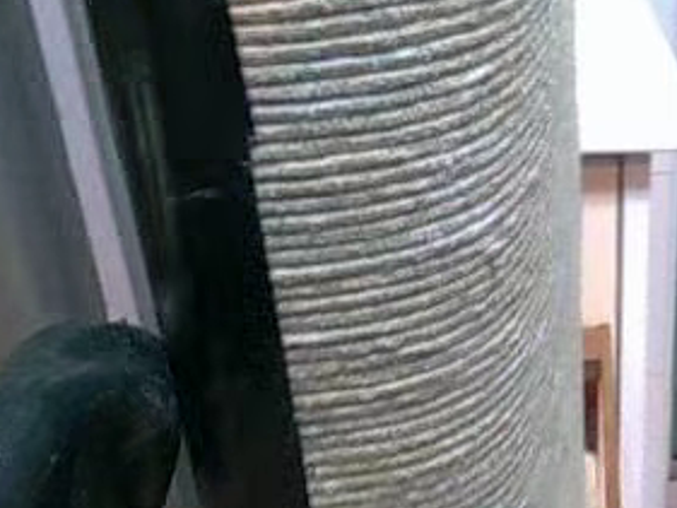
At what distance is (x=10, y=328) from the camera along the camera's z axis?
0.107 m

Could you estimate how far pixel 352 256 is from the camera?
0.089 meters

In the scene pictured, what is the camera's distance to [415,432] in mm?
96

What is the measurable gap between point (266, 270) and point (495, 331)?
2.5 centimetres

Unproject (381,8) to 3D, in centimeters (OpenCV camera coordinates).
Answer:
(0.4, -2.1, 8.4)

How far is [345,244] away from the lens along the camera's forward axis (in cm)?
8.8

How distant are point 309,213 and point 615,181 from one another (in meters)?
0.608

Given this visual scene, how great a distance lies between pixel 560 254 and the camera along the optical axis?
0.351 feet

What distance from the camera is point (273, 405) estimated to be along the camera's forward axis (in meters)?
0.093

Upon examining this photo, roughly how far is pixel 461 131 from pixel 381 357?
2.2 centimetres

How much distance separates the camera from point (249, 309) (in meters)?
0.090

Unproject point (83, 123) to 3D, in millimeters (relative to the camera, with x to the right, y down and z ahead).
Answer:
(-22, -11, 88)

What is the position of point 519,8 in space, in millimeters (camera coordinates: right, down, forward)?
(17, -23, 93)

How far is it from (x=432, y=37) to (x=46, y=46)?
0.112ft

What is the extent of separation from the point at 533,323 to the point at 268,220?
0.107 feet

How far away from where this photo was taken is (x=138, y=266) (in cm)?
9.1

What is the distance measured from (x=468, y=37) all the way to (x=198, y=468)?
48 millimetres

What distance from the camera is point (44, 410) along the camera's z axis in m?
0.076
